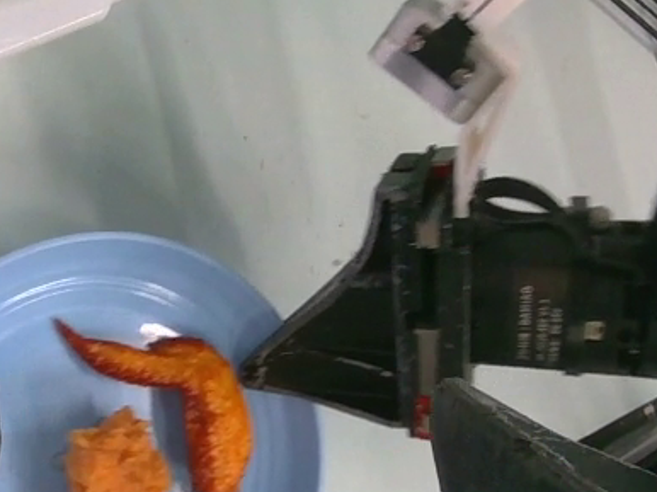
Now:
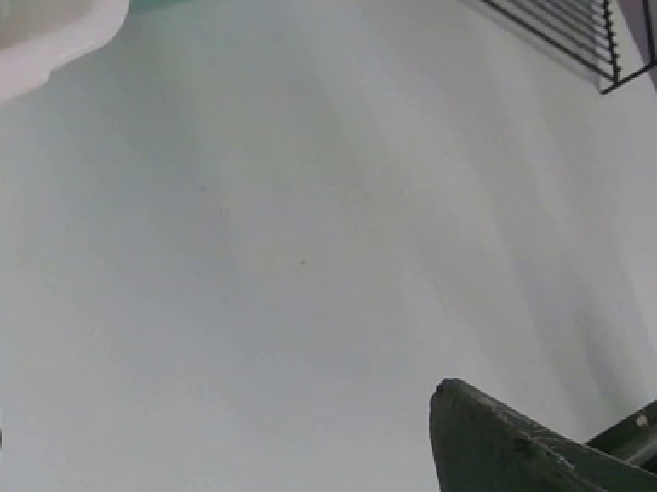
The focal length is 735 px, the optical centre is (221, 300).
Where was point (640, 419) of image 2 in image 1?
[648, 409]
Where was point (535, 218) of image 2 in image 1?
[577, 194]
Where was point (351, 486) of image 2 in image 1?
[364, 461]
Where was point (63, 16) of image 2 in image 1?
out of view
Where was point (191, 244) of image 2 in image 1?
[227, 197]
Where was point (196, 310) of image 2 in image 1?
hidden
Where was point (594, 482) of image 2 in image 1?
on the gripper
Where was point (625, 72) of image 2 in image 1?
out of view
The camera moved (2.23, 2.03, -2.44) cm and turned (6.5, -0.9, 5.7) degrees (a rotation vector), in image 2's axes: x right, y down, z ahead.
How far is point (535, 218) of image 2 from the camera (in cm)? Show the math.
Match in image 1: (577, 194)
Lens distortion: small
Corrected for the turn = (577, 194) rotated by (-6.5, 0.9, -5.7) degrees = (579, 242)
Disparity in x = 579 - 535 = 44 px
Pixels from centre = 579 - 221 = 358 px
Depth = (focal length * move right - pixels from centre * move ahead) / disparity = (735 * 2.23 - 358 * (-2.44)) / 44 = (1639.05 - (-873.52)) / 44 = 2512.57 / 44 = 57.1 cm
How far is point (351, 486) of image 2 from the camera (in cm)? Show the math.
Match in image 1: (364, 461)
Lens distortion: small
Corrected for the turn = (364, 461) rotated by (-6.5, 0.9, -5.7) degrees = (401, 535)
Disparity in x = 401 - 351 = 50 px
Pixels from centre = 401 - 221 = 180 px
Depth = (focal length * move right - pixels from centre * move ahead) / disparity = (735 * 2.23 - 180 * (-2.44)) / 50 = (1639.05 - (-439.2)) / 50 = 2078.25 / 50 = 41.6 cm
